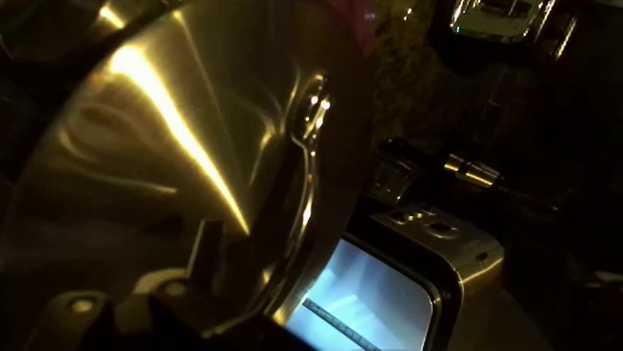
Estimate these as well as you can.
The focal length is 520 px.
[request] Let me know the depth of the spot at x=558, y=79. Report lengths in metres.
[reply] 1.329 metres
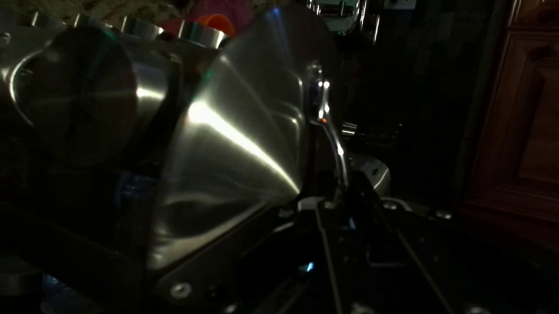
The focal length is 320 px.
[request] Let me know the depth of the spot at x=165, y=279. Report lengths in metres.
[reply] 0.087 metres
